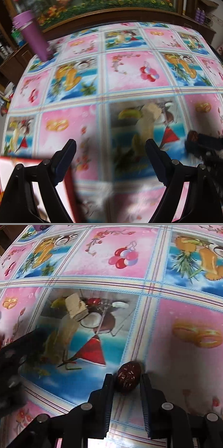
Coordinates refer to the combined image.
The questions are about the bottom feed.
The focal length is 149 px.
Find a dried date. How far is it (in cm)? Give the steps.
Position in the image: (128, 376)
Edges: (123, 393), (132, 360)
Span in the image = √((132 − 123)² + (393 − 360)²) = 34 px
Physical span ≈ 2.8 cm
Distance = focal length × physical span / span in the image = 149 × 2.8 / 34 = 12.3 cm
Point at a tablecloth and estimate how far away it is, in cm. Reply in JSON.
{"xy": [201, 312], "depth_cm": 13.8}
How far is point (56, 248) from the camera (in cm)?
22.0
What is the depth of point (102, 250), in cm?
19.1
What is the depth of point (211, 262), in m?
0.16
